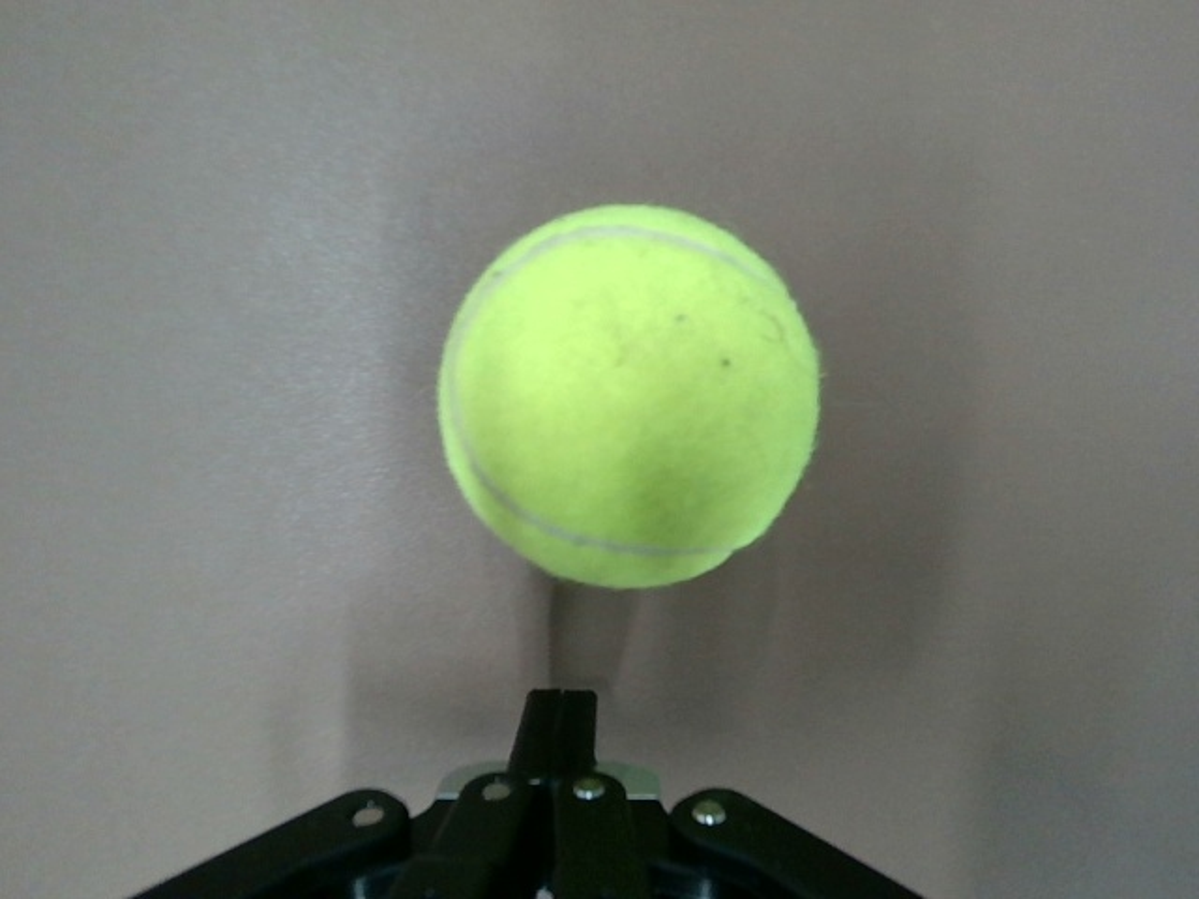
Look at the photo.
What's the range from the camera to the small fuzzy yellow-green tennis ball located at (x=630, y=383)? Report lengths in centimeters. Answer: 10.3 cm
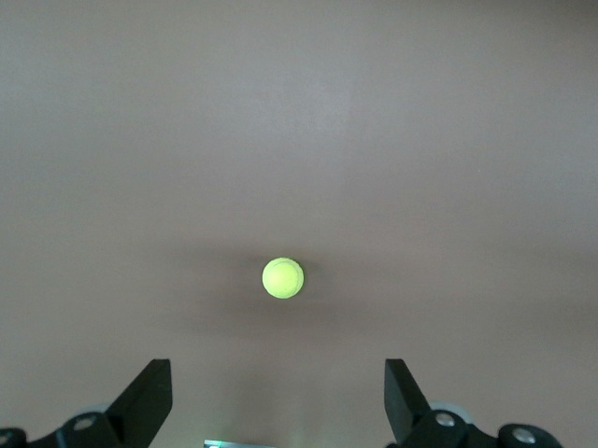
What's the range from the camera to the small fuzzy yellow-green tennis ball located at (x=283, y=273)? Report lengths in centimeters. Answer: 56.0 cm
